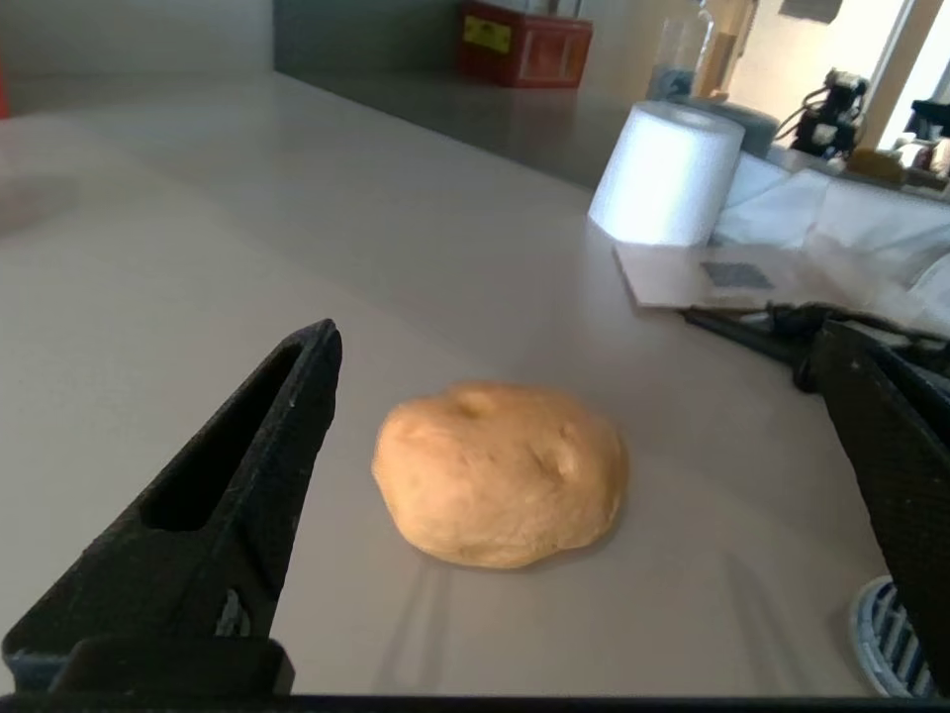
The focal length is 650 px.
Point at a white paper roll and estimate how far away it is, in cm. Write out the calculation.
Position in the image: (667, 172)
Edges: (643, 245), (694, 108)
Span in pixels = √((694 - 643)² + (245 - 108)²) = 146 px
Real span ≈ 11.2 cm
Depth = focal length × real span / span in pixels = 650 × 11.2 / 146 = 49.9 cm
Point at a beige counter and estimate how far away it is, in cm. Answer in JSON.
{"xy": [139, 298], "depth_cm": 31.5}
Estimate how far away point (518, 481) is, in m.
0.201
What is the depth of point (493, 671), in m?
0.185
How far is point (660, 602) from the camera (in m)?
0.215
